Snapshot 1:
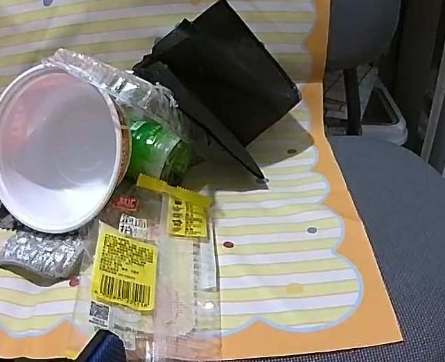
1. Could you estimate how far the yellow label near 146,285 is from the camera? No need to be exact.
Measured from the camera, the yellow label near 146,285 is 0.31 metres away.
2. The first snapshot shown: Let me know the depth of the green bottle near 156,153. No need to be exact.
The distance between the camera and the green bottle near 156,153 comes out to 0.42 metres.
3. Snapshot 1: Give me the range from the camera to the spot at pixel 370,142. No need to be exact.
The distance from the camera to the spot at pixel 370,142 is 0.52 metres.
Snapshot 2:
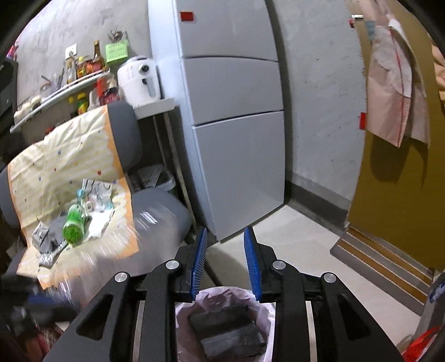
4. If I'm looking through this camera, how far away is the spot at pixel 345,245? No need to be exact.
In camera coordinates, the spot at pixel 345,245 has a depth of 0.69 metres.
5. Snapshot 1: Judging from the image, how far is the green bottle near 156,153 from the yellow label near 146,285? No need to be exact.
The real-world distance between the green bottle near 156,153 and the yellow label near 146,285 is approximately 0.15 metres.
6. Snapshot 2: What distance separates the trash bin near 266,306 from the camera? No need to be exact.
The range from the camera to the trash bin near 266,306 is 0.32 metres.
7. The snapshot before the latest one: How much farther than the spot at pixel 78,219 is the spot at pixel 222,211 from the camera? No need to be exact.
The range offset of the spot at pixel 222,211 beyond the spot at pixel 78,219 is 0.07 metres.
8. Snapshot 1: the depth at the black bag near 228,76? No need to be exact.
The depth at the black bag near 228,76 is 0.45 metres.
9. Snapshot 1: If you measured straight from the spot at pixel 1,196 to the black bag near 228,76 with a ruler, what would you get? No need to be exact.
The black bag near 228,76 lies at a distance from the spot at pixel 1,196 of about 0.26 metres.
